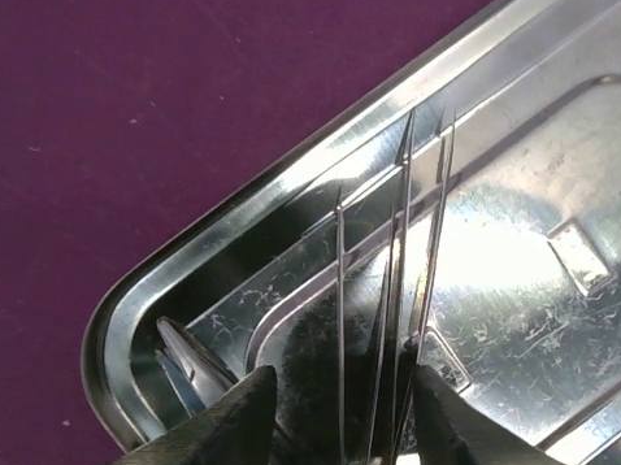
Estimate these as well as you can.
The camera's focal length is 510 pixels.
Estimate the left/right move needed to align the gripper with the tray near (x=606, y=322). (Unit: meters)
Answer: right: 0.087 meters
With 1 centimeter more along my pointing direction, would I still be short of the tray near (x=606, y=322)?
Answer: yes
